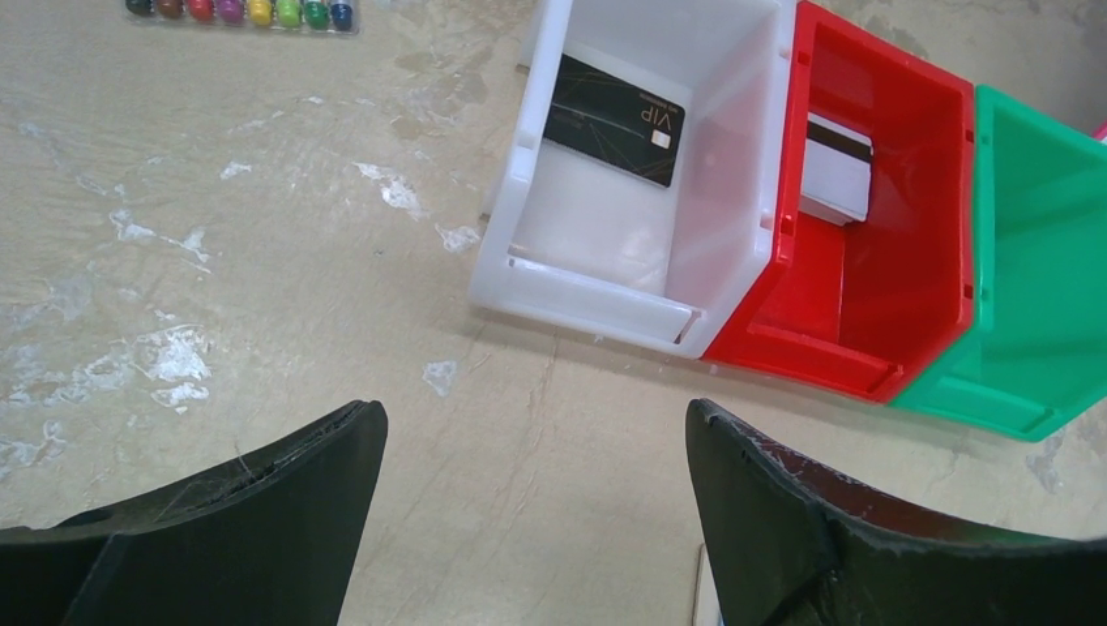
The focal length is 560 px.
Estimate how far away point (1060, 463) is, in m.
0.393
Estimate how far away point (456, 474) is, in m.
0.264
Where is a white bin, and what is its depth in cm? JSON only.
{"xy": [624, 260], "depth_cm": 30.8}
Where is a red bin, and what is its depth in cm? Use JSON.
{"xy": [855, 312], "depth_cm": 33.7}
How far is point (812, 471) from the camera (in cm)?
9.4
